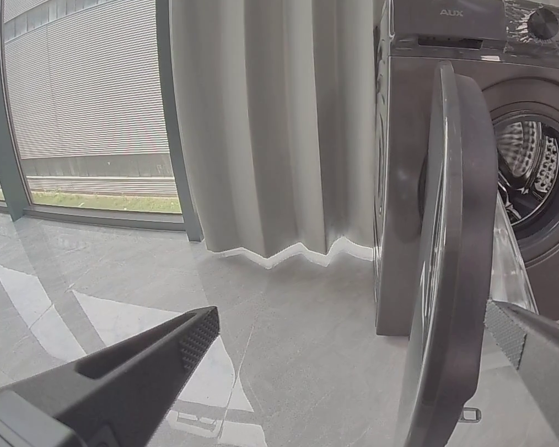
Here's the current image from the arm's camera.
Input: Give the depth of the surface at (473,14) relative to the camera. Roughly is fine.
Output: 33 cm
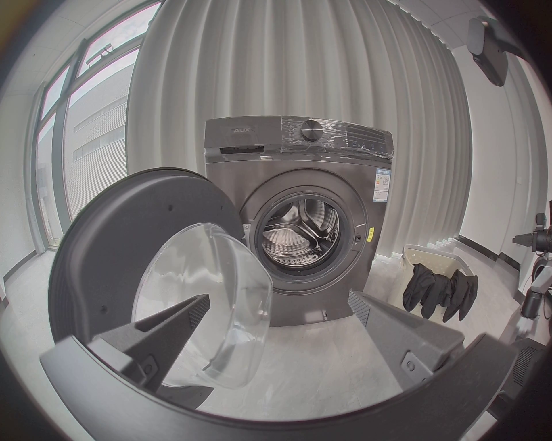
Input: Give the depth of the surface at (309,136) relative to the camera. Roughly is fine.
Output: 35 cm
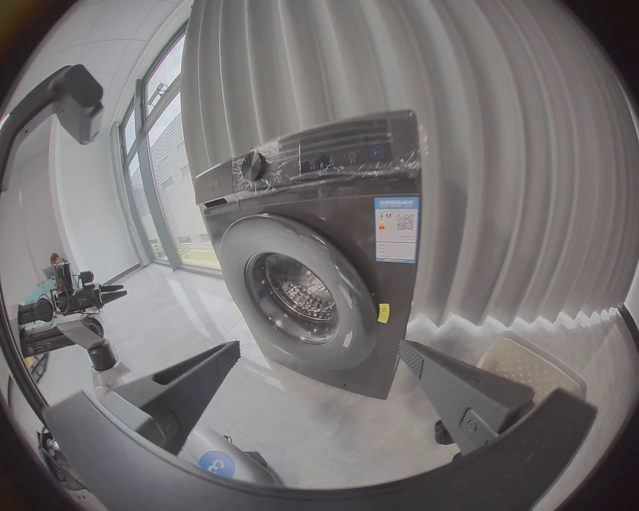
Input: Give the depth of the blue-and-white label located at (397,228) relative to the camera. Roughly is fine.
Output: 26 cm
